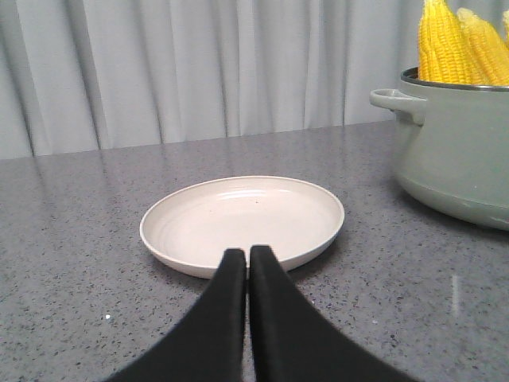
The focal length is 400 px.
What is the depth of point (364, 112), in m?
0.81
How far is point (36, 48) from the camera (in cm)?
69.4
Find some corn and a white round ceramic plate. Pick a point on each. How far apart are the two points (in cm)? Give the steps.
Corn: at (446, 56), depth ≈ 39.9 cm
White round ceramic plate: at (294, 216), depth ≈ 41.4 cm
Gap in the image plane ≈ 22.1 cm
Depth gap = 41.4 - 39.9 = 1.5 cm
Total distance = sqrt(gap in the image plane^2 + depth gap^2) = sqrt(22.1^2 + 1.5^2) = 22.2 cm
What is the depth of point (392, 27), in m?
0.75
